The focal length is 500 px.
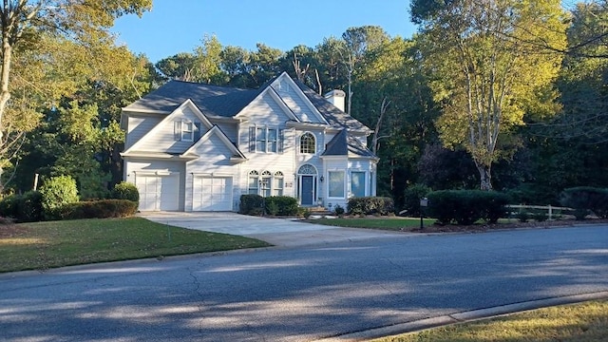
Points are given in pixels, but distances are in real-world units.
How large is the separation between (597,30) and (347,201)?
2235 cm

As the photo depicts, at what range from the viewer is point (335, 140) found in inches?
1312

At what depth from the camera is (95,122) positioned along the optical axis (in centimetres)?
4462

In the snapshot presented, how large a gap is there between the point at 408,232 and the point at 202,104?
64.9ft

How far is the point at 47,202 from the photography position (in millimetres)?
22859

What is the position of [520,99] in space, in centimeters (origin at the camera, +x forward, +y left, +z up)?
(2986, -1299, 431)

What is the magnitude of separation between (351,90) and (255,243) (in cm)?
3967

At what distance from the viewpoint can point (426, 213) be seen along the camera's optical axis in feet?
62.3

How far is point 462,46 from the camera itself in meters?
27.1

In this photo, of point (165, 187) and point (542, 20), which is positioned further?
point (165, 187)

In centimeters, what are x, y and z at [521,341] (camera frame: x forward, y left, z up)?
(515, -225, -177)

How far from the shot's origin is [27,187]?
150 feet

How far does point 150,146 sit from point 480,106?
18.9m

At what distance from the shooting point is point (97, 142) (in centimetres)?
4019

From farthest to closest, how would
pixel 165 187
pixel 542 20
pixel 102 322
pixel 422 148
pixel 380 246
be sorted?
pixel 422 148 → pixel 165 187 → pixel 542 20 → pixel 380 246 → pixel 102 322

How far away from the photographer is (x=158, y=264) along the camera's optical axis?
1091 cm

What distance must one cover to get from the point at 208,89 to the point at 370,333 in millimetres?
30650

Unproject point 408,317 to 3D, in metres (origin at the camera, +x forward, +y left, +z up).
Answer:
(6.32, -1.34, -1.87)

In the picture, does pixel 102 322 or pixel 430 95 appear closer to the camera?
pixel 102 322

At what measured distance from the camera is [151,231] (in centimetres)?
1647

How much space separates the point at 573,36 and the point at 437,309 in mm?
7467

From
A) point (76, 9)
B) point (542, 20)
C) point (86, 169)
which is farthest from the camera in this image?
point (86, 169)

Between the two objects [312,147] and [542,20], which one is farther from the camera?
[312,147]
